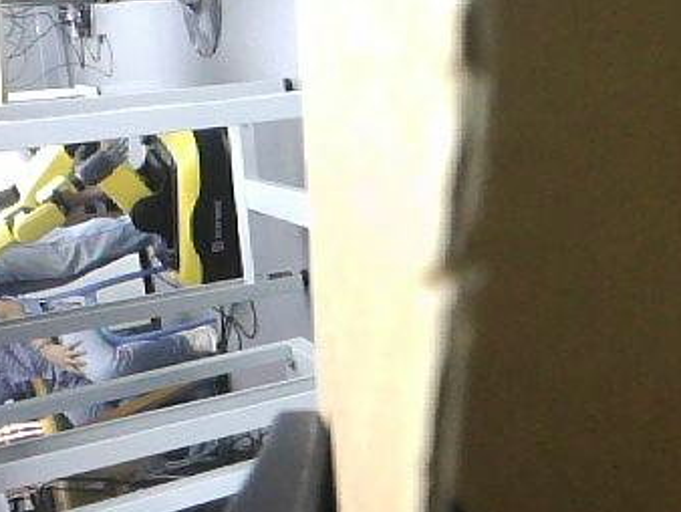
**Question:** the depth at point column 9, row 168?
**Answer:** That's 3.42 m.

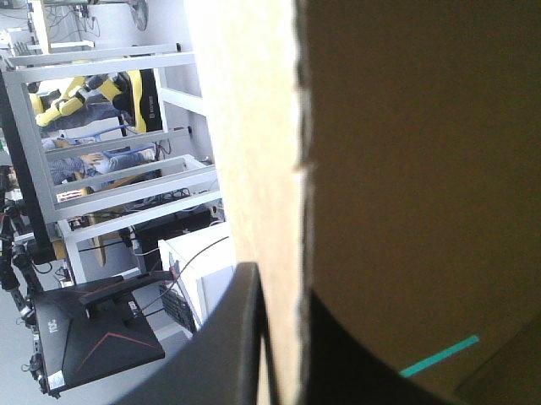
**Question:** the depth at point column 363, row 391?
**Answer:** That's 0.06 m.

